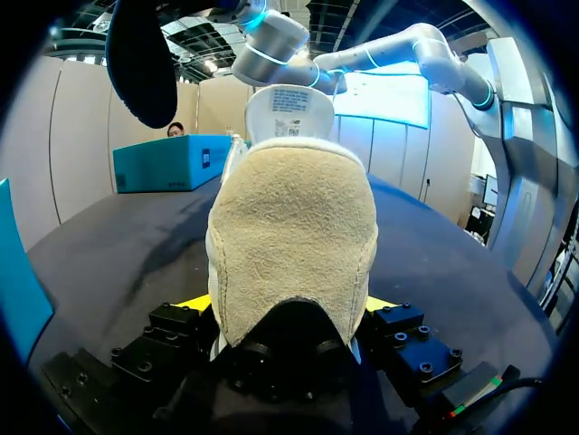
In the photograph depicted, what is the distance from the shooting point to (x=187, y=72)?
3.610 m

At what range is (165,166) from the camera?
0.399 meters

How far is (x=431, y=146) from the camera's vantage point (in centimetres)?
178.8

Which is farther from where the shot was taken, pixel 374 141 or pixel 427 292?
pixel 374 141

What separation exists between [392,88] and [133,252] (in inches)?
76.65

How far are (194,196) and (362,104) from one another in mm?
1697

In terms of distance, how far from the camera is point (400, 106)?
4.065 feet

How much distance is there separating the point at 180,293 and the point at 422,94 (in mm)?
1960

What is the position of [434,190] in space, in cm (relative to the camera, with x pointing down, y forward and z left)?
(-42.5, 200.0, -198.6)

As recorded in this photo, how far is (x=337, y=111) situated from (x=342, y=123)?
0.402m

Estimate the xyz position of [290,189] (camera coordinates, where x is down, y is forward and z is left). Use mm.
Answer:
(-12, 70, -1)

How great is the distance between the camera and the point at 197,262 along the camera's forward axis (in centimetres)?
18.4

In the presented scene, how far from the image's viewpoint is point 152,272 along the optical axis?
15.8 centimetres

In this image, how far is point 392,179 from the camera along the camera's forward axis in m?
2.070

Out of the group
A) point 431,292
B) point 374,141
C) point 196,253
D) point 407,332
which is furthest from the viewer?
point 374,141

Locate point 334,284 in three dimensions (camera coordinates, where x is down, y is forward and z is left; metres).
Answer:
(0.025, 0.072, -0.019)

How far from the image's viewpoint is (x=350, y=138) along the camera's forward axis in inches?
78.55

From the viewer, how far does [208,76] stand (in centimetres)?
391.1

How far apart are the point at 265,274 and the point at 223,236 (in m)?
0.022

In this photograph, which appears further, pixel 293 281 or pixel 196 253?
pixel 196 253

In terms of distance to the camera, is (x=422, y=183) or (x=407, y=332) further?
(x=422, y=183)

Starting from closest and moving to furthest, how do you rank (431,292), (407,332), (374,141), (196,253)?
(407,332) < (431,292) < (196,253) < (374,141)

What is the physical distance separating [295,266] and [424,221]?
387 mm
